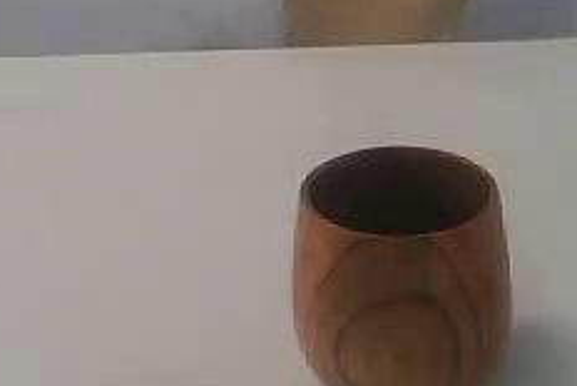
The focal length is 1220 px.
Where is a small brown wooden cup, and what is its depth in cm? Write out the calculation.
Position in the image: (399, 252)
Edges: (294, 283), (508, 283)
Size in the image = 508 - 294 = 214 px
Physical size ~ 7.0 cm
Distance from the camera = focal length * physical size / size in the image = 1220 * 7.0 / 214 = 39.9 cm
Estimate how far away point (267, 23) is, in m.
0.782
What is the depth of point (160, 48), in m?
0.801
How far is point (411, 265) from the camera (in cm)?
38.7
